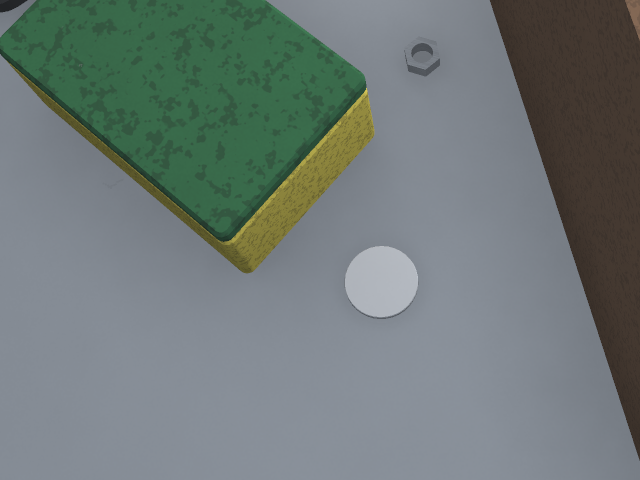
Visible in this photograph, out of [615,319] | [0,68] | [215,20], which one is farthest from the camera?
[0,68]

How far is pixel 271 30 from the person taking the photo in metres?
0.283

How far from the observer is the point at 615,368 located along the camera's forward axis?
27.8cm

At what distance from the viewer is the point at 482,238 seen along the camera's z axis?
11.83 inches

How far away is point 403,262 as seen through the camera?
0.299 m

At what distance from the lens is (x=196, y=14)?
11.29 inches

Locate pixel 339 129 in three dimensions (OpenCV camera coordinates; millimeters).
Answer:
(5, -30, 283)

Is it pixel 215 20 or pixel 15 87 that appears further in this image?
pixel 15 87

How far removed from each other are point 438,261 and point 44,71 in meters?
0.120

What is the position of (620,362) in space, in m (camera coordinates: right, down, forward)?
(0.076, 0.031, 0.270)

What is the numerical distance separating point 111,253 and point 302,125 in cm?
7.6

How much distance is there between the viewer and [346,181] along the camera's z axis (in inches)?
12.21

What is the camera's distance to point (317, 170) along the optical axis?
29.1cm

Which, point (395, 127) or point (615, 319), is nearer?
point (615, 319)

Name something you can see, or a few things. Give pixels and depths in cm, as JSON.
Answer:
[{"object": "coin", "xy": [381, 282], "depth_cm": 29.8}]

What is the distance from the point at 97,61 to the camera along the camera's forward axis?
0.286 metres

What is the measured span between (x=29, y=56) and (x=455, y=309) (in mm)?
136

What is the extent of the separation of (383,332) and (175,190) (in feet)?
0.233
